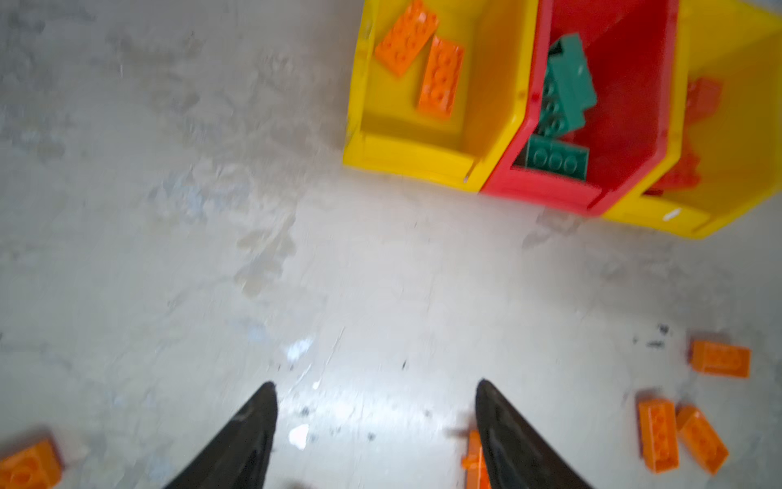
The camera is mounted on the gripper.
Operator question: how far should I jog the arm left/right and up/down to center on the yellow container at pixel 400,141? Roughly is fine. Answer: In the wrist camera view, aligning the jaws with the yellow container at pixel 400,141 takes a move of 2 cm right and 5 cm up.
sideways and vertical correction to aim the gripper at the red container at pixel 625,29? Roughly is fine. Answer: In its own frame, the gripper should go toward the red container at pixel 625,29 by 23 cm right and 13 cm up.
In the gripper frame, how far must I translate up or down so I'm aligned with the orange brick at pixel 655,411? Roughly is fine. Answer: The up/down offset of the orange brick at pixel 655,411 from the tool axis, in the gripper's frame, is 19 cm down.
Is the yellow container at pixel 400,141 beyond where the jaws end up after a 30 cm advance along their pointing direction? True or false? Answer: false
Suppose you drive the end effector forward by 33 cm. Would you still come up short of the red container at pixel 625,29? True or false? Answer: false
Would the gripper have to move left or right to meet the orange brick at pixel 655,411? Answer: To reach the orange brick at pixel 655,411, the hand has to go right.
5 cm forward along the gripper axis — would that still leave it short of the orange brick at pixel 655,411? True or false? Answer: true
